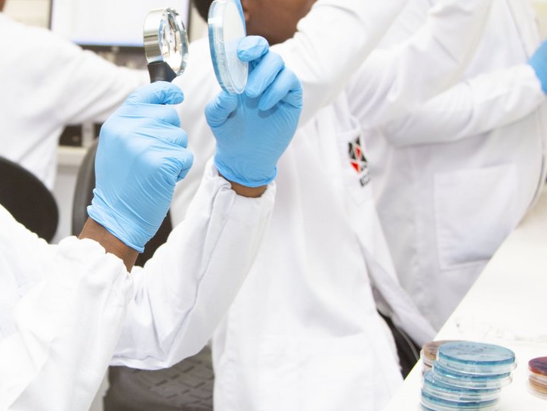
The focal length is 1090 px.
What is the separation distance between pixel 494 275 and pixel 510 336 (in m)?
0.37

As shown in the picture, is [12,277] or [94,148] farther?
[94,148]

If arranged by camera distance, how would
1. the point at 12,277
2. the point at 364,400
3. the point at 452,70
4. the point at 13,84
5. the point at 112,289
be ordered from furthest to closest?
1. the point at 13,84
2. the point at 452,70
3. the point at 364,400
4. the point at 12,277
5. the point at 112,289

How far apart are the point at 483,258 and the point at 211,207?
1194 millimetres

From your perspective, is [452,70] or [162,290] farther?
[452,70]

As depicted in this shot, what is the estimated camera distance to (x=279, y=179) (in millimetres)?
1704

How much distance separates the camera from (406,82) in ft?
6.74

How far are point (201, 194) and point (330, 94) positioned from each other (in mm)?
385

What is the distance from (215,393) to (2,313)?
54cm

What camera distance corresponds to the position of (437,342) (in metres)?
1.46

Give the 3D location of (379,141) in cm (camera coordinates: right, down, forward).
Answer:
(22, -14, 239)

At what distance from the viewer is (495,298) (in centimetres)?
181

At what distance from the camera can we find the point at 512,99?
7.46 ft

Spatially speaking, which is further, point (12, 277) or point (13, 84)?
point (13, 84)

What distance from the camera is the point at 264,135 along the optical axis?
1.30m

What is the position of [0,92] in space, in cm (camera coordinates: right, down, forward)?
(-68, -28, 267)

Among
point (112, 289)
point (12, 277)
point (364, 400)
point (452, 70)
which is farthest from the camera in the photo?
point (452, 70)

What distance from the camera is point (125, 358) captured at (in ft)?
4.29

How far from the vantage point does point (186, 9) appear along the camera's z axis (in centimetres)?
325

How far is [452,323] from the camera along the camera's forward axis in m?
1.65

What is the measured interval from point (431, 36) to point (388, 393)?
681mm

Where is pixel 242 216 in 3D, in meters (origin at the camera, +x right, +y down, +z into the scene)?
(-0.04, 0.01, 1.29)

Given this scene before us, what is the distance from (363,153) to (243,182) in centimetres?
66
